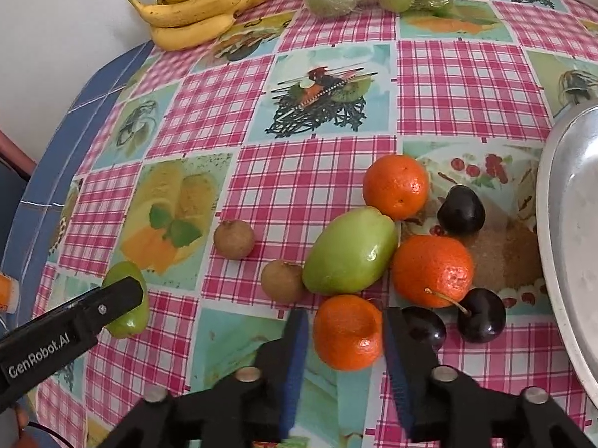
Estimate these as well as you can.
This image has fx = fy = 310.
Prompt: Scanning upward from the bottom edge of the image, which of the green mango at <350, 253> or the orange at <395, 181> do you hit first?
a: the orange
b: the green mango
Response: b

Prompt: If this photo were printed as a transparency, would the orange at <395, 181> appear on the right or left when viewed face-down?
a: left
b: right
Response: a

